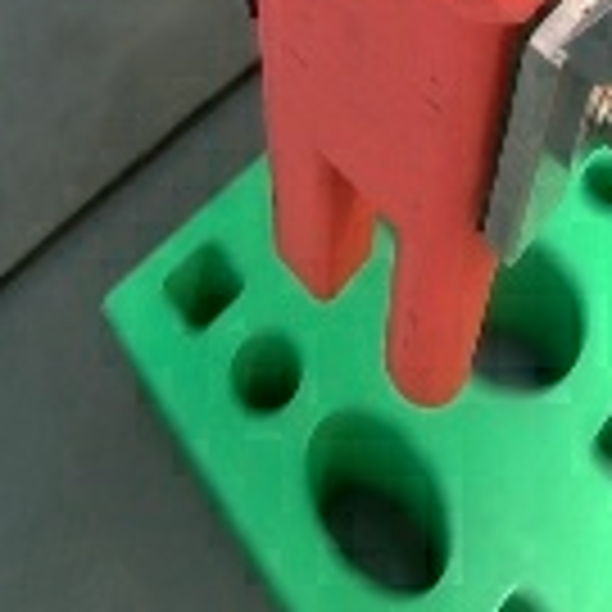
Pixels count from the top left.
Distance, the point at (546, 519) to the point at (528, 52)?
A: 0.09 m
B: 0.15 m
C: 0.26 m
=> B
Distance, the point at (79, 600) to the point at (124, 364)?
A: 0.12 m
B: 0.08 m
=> B
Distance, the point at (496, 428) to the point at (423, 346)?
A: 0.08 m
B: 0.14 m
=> A
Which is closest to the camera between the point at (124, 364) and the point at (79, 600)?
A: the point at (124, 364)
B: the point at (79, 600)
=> B
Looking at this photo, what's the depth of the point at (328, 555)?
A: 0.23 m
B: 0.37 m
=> A
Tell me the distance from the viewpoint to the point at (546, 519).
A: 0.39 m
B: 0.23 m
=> B
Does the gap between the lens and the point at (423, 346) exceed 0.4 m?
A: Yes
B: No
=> B
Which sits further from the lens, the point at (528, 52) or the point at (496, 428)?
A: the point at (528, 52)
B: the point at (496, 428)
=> B
